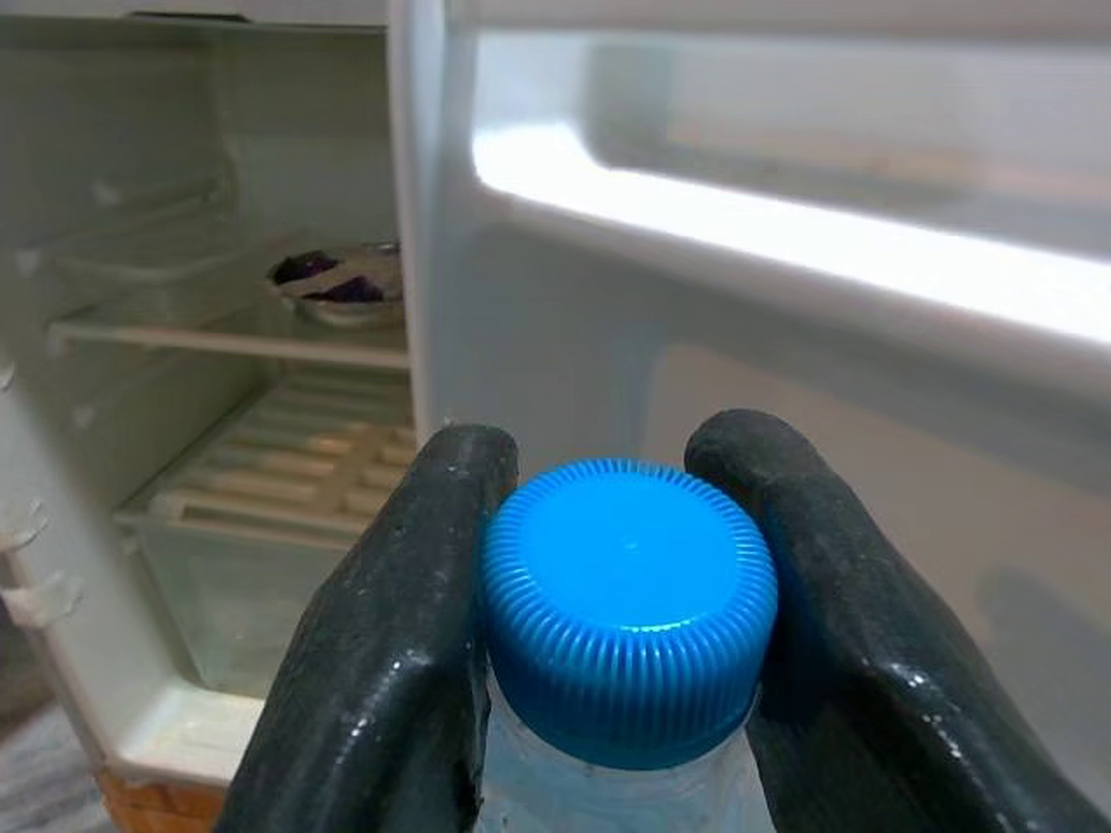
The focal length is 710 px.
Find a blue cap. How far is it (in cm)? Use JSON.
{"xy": [631, 577], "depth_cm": 6.7}
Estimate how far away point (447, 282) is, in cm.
20.4
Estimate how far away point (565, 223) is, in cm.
18.5
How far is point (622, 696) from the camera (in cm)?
6.1
